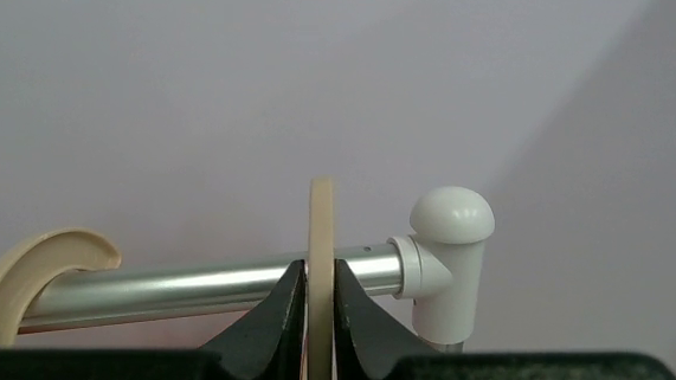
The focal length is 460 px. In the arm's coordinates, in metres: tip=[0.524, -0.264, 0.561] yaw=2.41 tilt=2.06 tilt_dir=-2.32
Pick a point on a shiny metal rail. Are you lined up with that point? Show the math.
Shiny metal rail: at (103, 297)
Spot straight below the gripper: (316, 270)
Error right in the picture ≈ -0.074 m
Error up in the picture ≈ 0.006 m, after correcting for the viewing angle (in raw pixels, the point is below the landing spot)
Picture right, in the arm's axes = (cos(yaw), sin(yaw)) = (cos(2.41), sin(2.41)) = (-0.744, 0.668)
Picture up, in the arm's axes = (-sin(yaw), cos(yaw)) = (-0.668, -0.744)
Move = error right × picture right + error up × picture up = -0.074 × (-0.744, 0.668) + 0.006 × (-0.668, -0.744) = (0.051, -0.054) m
Goal = tip + move = (0.524, -0.264) + (0.051, -0.054) = (0.575, -0.318) m
Length of the move = √(0.051² + (-0.054)²) = 0.074 m
Lined up (within 0.02 m)? 0.074 ≥ 0.02, so no
